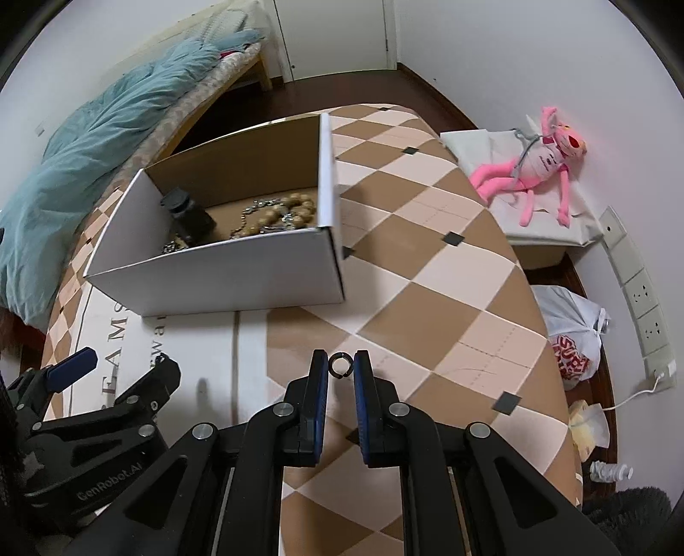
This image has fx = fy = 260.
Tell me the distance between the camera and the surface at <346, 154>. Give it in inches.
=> Roughly 9.5 inches from the viewpoint.
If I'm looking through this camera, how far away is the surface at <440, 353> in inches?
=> The surface at <440, 353> sits about 5.6 inches away.
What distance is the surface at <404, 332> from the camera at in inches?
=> Maybe 5.9 inches.
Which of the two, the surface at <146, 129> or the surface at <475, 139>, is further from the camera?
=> Farther: the surface at <475, 139>
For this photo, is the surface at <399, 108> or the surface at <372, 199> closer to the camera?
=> The surface at <372, 199> is the nearer one.
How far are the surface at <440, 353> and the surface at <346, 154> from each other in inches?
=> They're about 8.2 inches apart.
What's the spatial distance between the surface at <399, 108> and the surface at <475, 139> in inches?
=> The distance is about 19.1 inches.
